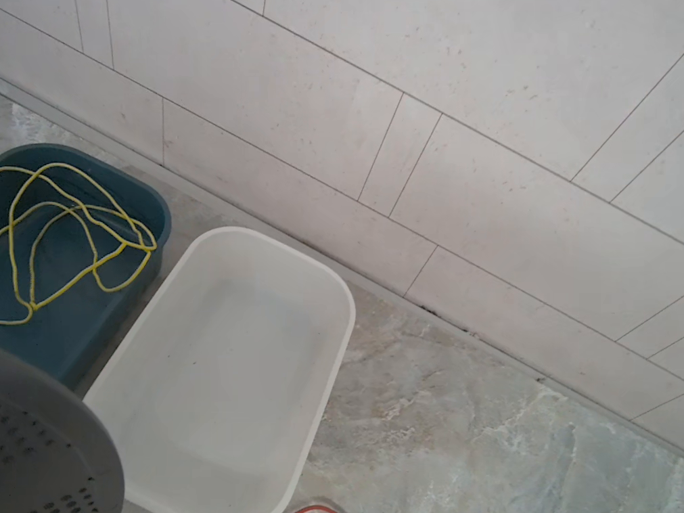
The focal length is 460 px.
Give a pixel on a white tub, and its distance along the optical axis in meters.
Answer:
(346, 303), 0.428 meters

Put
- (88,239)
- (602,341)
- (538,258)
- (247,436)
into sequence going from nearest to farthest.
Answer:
(247,436) → (88,239) → (538,258) → (602,341)

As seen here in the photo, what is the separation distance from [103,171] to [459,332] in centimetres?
40.9

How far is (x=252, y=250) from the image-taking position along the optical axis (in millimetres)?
447

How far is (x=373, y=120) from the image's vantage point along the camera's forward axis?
442 millimetres

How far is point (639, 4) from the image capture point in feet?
1.071

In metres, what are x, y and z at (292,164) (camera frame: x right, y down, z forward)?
(-0.056, -0.088, 0.506)

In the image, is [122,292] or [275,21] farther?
[275,21]

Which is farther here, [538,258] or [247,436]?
[538,258]

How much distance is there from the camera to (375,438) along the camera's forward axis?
0.422 metres

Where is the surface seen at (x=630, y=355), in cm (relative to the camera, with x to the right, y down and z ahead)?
(30.9, 10.3, 49.8)

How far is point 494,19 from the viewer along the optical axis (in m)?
0.360

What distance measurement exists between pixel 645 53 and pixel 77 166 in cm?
46.7

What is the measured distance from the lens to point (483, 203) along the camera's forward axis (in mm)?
453

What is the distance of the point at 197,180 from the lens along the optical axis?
56.7 cm

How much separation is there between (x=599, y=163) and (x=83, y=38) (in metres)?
0.513

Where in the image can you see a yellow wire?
(42, 234)

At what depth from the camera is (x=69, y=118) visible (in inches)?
22.03

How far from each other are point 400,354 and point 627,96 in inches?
11.11
